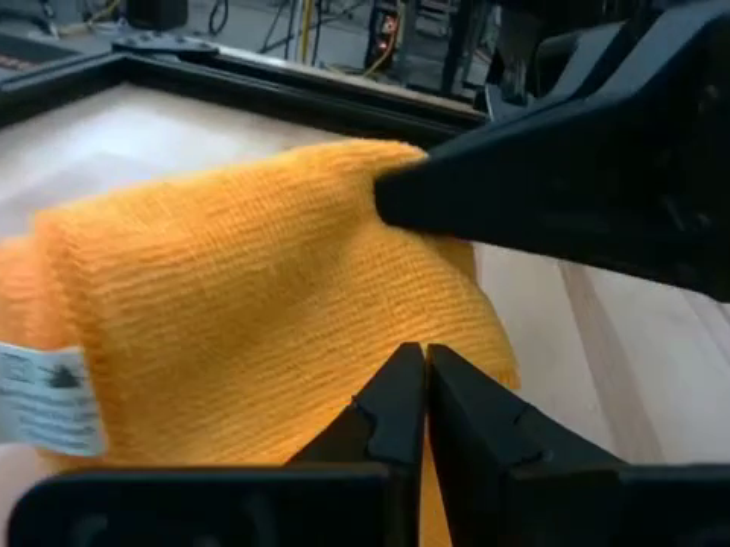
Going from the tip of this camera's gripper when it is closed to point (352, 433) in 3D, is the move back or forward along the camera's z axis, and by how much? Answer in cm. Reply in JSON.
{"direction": "back", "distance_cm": 4.4}

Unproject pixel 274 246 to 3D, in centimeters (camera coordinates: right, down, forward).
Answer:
(-1.9, -0.6, 10.4)

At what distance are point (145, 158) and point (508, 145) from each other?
0.246 m

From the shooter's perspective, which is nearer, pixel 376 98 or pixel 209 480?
pixel 209 480

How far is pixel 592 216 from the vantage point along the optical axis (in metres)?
0.111

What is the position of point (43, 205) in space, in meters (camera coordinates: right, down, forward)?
(-0.151, -0.032, 0.234)

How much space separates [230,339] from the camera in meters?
0.100

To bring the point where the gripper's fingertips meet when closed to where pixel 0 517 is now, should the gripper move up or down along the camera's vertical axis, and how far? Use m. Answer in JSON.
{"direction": "down", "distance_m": 0.040}

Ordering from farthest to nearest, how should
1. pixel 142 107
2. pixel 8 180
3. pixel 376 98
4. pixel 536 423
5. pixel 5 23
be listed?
pixel 5 23, pixel 376 98, pixel 142 107, pixel 8 180, pixel 536 423

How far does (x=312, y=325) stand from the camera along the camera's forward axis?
10.8 centimetres

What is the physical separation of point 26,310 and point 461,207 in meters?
0.091

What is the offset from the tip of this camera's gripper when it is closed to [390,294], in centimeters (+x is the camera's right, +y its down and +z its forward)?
(-0.8, -1.5, 0.3)

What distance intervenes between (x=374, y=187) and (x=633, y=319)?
0.618ft

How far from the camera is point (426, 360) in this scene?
97 millimetres

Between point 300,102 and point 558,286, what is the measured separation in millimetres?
238

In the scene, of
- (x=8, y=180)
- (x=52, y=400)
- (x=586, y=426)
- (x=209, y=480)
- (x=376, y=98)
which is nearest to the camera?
(x=209, y=480)

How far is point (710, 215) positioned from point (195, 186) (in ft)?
0.355

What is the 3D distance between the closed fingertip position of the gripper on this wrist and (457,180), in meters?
0.043

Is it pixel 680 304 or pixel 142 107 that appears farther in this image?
pixel 142 107

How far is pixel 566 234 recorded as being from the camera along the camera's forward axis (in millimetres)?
112

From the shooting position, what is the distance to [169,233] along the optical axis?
0.098m

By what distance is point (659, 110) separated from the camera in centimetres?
9.9

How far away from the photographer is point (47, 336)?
89 mm

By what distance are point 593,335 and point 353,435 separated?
0.196 metres

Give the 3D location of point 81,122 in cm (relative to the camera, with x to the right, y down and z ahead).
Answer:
(-18.0, -9.6, 31.7)

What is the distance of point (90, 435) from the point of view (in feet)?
0.298

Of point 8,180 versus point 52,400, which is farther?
point 8,180
